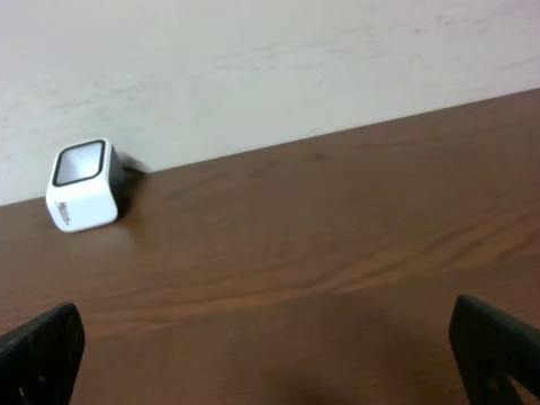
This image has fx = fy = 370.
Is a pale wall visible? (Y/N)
Y
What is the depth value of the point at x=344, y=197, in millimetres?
~438mm
